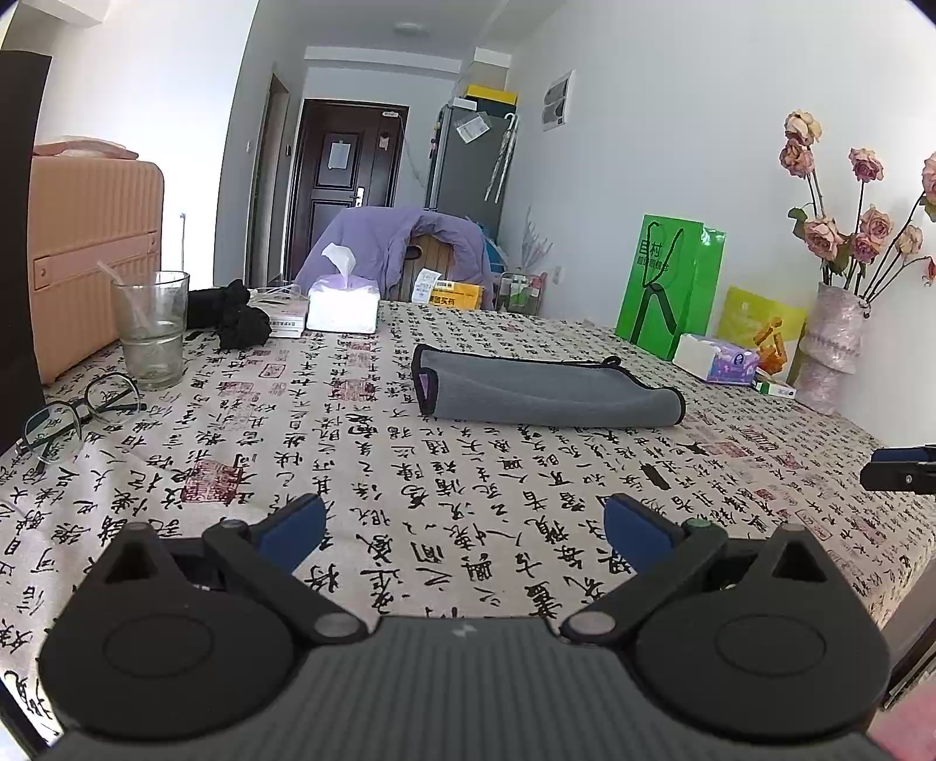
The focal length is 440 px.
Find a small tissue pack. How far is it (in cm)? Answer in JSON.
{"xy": [343, 302], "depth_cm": 59.1}
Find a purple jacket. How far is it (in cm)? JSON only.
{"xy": [378, 233], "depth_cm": 117.2}
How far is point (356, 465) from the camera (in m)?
0.314
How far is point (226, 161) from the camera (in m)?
2.281
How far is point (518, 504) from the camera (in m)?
0.300
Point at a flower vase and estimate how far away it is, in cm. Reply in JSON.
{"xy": [830, 347], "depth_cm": 59.9}
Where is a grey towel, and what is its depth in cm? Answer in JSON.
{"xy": [456, 387], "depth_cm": 39.9}
